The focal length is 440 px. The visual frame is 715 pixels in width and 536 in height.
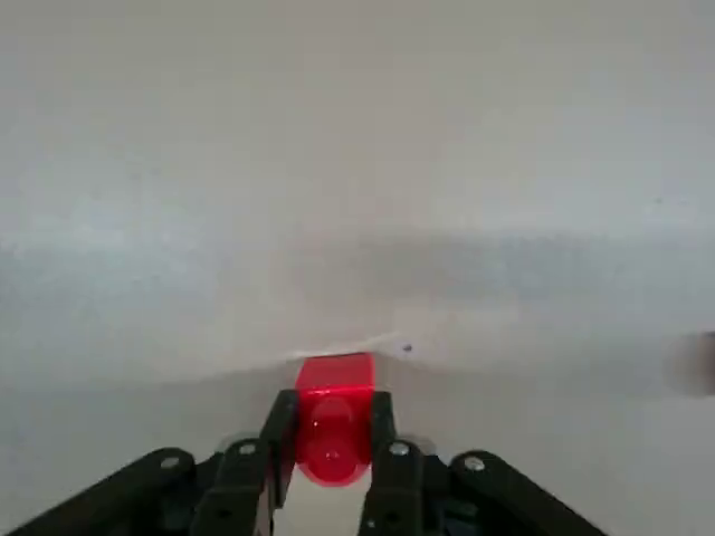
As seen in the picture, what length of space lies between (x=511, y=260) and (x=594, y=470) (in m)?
0.109

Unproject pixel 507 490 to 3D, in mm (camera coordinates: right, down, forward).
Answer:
(32, 46, 92)

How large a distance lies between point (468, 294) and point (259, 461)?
0.418 ft

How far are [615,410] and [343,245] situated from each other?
0.499 ft

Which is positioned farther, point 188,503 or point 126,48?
point 126,48

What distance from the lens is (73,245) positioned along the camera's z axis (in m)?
0.190

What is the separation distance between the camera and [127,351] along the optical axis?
7.57 inches

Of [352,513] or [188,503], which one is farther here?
[352,513]

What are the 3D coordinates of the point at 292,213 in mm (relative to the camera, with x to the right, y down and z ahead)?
(-30, -27, 196)

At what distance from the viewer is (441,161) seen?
19.9 cm

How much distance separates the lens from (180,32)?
0.191m

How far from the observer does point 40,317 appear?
7.47 inches

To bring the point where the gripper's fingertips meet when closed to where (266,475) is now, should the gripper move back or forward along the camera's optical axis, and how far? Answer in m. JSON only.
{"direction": "back", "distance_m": 0.053}

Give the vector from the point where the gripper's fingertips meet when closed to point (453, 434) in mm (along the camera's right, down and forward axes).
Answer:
(52, 24, 46)

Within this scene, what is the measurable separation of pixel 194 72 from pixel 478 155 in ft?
0.438

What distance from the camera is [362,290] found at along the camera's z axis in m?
0.198

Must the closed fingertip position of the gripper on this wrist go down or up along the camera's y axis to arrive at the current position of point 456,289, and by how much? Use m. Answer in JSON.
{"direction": "up", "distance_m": 0.043}

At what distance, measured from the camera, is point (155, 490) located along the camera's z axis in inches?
3.72

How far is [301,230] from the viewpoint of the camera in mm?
196

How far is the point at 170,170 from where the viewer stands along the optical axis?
192 mm

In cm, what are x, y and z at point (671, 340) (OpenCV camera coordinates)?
(15.1, 3.2, 20.7)

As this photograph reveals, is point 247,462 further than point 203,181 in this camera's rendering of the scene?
No

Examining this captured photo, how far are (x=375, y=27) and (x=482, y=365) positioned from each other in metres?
0.163

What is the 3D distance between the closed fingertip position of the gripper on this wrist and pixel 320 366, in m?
0.028

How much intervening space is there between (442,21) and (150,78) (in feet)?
0.442
